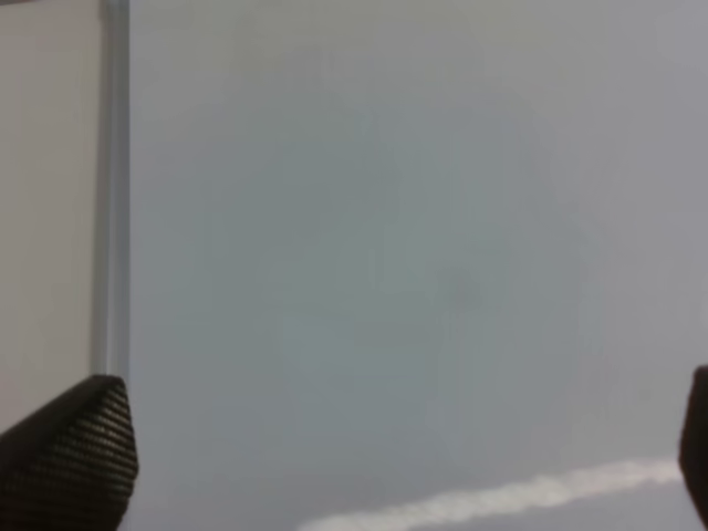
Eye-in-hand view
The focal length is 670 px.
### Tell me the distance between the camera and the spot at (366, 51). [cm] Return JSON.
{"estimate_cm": 50.6}

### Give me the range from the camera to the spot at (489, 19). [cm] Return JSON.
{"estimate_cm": 51.6}

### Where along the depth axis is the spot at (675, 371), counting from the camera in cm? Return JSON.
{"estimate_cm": 40.1}

